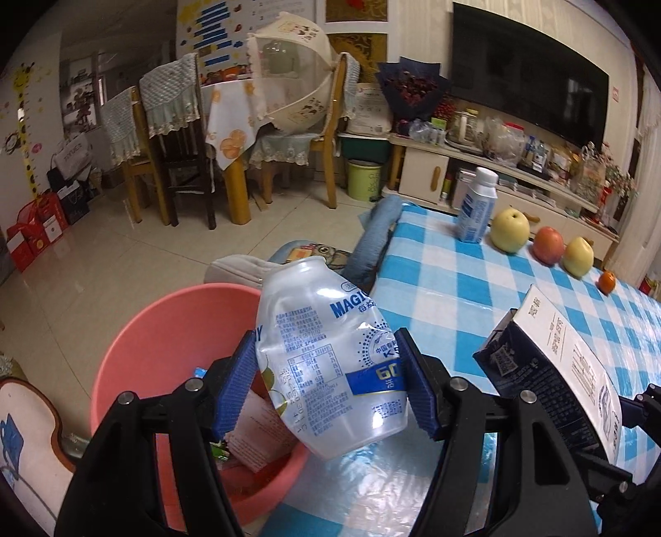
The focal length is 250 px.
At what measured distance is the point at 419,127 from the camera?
1.128m

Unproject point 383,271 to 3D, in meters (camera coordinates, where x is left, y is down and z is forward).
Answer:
(-0.078, 0.002, 0.341)

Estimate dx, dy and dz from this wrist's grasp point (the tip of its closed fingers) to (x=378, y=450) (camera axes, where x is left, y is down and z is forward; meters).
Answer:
(-0.042, 0.111, 0.033)

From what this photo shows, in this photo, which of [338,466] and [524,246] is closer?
[338,466]

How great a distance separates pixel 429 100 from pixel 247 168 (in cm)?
111.4

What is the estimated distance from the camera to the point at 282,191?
1665mm

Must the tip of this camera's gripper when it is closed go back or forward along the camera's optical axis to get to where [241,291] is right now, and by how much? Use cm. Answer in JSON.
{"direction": "forward", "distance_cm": 9.9}

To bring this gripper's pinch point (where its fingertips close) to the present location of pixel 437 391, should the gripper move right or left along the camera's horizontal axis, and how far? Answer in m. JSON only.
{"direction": "right", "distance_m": 0.037}

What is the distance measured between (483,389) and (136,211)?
6.590ft

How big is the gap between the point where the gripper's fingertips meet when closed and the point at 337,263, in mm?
524

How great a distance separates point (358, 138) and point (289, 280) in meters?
1.459

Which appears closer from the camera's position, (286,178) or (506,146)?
(506,146)

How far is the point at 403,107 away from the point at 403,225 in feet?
3.601

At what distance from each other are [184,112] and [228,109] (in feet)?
0.675

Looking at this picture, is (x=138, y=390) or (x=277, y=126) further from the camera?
(x=277, y=126)

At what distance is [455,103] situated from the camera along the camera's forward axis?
1.156 m

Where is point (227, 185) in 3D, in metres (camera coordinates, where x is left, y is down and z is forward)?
(0.513, -0.436, 1.189)

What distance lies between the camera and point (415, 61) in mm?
1075

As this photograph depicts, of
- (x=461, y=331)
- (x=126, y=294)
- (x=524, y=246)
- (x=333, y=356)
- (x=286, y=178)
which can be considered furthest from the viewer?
(x=286, y=178)

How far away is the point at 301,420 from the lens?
0.088m

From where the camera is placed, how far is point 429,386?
7.5 cm

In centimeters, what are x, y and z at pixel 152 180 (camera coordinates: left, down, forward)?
(130.3, -67.0, 147.8)

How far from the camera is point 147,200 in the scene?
1.571 meters

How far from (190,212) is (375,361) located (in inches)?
67.72

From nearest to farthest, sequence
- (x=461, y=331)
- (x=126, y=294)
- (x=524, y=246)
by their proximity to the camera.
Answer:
(x=461, y=331) < (x=524, y=246) < (x=126, y=294)

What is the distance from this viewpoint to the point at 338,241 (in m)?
1.220

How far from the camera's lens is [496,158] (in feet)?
3.466
